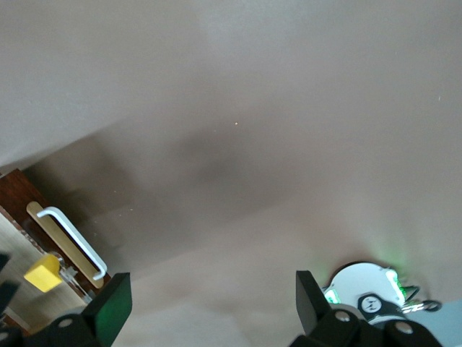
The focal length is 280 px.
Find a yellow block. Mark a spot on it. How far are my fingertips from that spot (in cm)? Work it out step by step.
Where the fingertips would meet: pixel (214, 276), depth ~ 16.4 cm
Yellow block: pixel (43, 273), depth ~ 50.4 cm
Forward = object depth - fingertip depth = 50.4 - 16.4 = 34.0 cm
Right of the fingertips ~ -33.4 cm
Down from the fingertips ~ 12.1 cm
Distance = sqrt(forward**2 + right**2 + down**2) = sqrt(34.0**2 + (-33.4)**2 + 12.1**2) = 49.2 cm
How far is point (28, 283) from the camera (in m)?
0.57
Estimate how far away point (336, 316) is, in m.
0.10
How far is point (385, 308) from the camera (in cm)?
59.6
